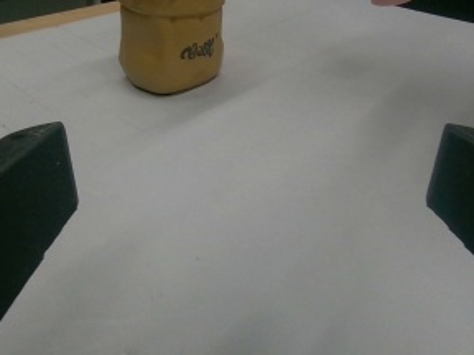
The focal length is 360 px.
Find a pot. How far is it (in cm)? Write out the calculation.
Pixel: (170, 30)
Edges: (120, 27), (221, 27)
Span in pixels = 221 - 120 = 101 px
True span: about 7.5 cm
Distance from the camera = focal length * true span / span in pixels = 360 * 7.5 / 101 = 26.7 cm
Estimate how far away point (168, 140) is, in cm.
23.4
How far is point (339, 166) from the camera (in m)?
0.22
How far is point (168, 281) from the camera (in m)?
0.15
